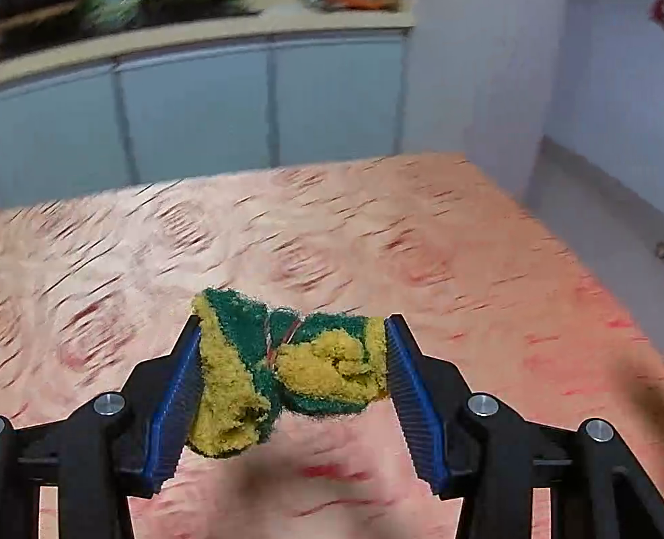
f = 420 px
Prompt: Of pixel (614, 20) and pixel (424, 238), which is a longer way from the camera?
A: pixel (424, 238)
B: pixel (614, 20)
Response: B: pixel (614, 20)

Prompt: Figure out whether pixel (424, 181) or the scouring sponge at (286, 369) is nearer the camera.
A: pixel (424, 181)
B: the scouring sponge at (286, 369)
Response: B: the scouring sponge at (286, 369)

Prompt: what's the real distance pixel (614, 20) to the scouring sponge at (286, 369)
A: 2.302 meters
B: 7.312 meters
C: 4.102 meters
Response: A: 2.302 meters

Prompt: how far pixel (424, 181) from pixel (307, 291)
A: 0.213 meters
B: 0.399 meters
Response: A: 0.213 meters

